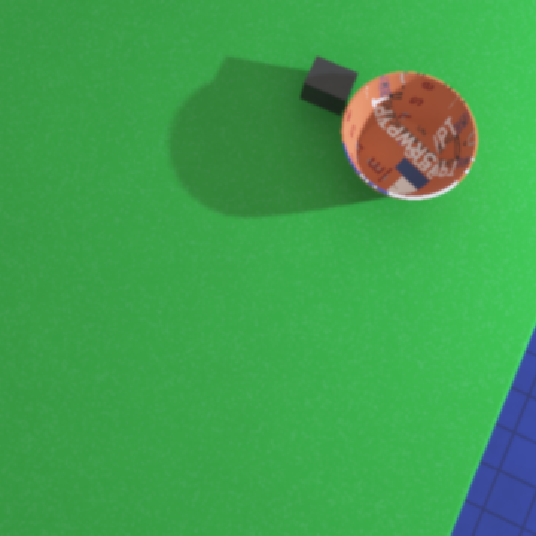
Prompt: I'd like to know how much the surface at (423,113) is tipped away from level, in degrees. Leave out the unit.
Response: 64

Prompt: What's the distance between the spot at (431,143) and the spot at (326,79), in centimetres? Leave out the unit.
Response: 8.3

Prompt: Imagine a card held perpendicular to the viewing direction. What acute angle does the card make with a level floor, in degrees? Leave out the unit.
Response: 17

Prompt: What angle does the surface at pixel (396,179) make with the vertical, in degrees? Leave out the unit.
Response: 90

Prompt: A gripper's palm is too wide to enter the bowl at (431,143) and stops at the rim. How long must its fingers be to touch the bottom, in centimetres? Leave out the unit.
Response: 3.6

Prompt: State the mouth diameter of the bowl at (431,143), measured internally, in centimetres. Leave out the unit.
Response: 8.4

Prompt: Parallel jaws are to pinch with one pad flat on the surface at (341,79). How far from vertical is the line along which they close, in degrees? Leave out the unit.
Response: 0

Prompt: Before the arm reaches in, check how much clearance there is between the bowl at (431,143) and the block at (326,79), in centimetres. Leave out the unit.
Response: 1.0

